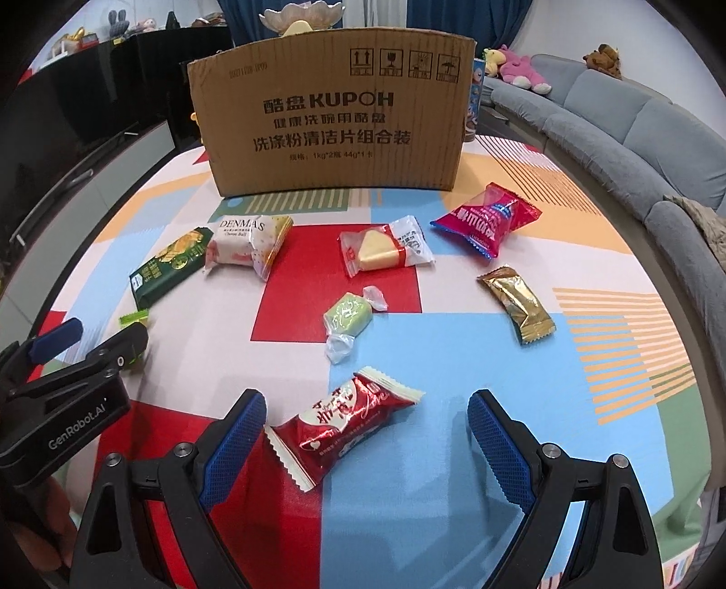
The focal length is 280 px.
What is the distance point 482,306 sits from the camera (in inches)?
6.29

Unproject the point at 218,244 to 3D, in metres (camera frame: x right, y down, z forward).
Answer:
(-0.098, -0.045, 0.164)

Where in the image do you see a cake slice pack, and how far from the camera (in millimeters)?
(386, 247), 175 millimeters

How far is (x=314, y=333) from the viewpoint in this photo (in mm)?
150

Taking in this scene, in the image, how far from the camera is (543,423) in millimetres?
115

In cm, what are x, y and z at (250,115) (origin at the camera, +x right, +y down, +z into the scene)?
(-9.6, -16.2, 17.3)

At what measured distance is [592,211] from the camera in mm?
248

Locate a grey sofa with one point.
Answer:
(635, 150)

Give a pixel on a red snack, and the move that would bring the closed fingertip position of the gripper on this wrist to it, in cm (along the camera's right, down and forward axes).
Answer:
(340, 418), offset (-1.1, 0.5, -2.6)

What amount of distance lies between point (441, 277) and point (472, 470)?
117 mm

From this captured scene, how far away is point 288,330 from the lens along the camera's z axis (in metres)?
0.151

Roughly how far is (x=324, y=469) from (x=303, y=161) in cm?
23.1

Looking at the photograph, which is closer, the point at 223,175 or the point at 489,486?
the point at 489,486

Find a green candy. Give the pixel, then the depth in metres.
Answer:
(346, 317), 0.144 metres

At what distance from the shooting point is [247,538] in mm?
84

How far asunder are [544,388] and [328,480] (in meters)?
0.119

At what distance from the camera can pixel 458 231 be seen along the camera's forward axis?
18.7 cm

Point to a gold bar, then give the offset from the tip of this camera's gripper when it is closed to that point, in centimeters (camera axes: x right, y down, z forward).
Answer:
[517,303], offset (8.7, -4.1, 1.7)

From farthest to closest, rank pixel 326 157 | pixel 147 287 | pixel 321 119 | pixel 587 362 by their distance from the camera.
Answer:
pixel 326 157 → pixel 321 119 → pixel 147 287 → pixel 587 362

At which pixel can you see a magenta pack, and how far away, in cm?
(488, 222), 17.3 cm

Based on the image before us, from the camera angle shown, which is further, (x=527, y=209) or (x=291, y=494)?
(x=527, y=209)

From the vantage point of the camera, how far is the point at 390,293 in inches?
6.55

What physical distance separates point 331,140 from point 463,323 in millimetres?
177
